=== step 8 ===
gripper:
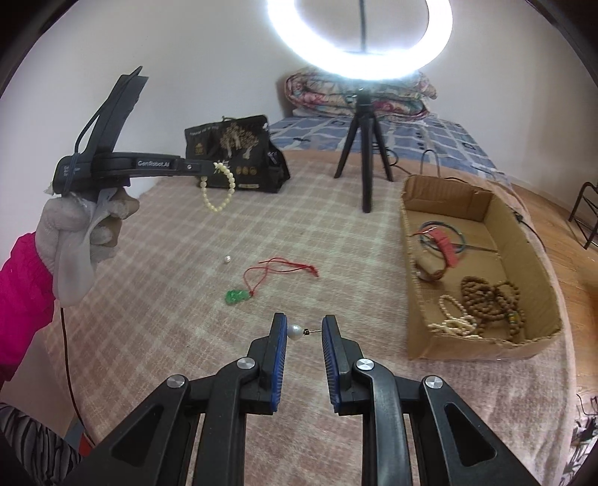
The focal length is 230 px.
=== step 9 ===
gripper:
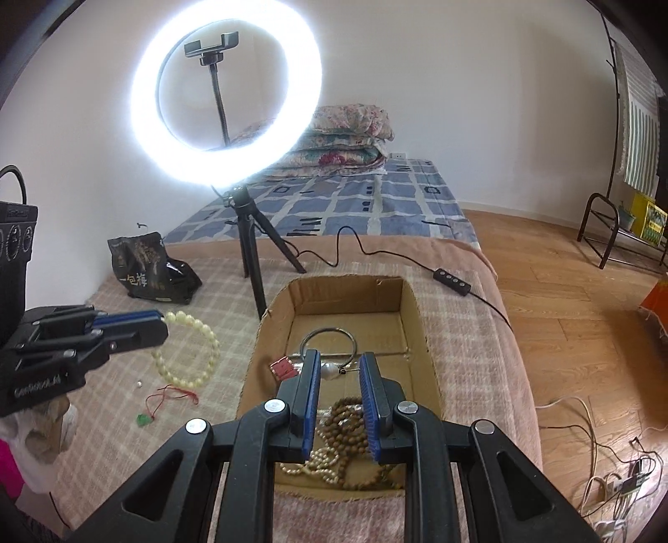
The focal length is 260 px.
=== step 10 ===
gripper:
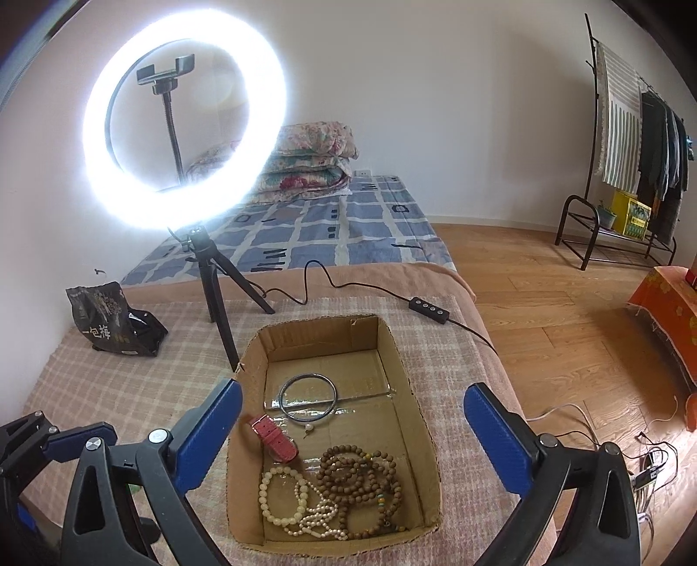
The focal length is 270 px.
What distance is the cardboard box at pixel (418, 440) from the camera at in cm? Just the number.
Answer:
22.1
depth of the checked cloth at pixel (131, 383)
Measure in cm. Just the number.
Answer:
32.1
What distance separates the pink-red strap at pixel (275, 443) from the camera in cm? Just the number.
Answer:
21.5
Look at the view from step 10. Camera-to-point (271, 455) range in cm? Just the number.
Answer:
24.8
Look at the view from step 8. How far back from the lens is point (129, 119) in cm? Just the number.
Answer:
40.8
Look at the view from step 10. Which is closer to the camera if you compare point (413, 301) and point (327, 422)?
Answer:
point (327, 422)
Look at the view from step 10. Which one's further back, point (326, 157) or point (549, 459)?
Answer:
point (326, 157)
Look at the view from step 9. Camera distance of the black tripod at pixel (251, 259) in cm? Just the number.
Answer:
36.8
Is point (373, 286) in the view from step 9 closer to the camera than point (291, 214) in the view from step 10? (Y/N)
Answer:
Y
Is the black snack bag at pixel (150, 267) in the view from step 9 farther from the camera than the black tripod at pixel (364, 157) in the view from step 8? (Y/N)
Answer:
Y
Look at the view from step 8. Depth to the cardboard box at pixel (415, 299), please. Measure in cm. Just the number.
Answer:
16.6
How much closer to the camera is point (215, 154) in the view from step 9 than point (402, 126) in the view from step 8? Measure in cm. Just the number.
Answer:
56.0
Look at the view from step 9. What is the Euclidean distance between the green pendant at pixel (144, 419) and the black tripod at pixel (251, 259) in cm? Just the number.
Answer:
28.8
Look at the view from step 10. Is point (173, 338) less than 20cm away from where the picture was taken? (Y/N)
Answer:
N
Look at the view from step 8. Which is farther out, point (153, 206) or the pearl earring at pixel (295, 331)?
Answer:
point (153, 206)
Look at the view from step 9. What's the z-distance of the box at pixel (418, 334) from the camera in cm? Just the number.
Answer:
27.3
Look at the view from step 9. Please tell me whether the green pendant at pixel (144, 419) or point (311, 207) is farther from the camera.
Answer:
point (311, 207)
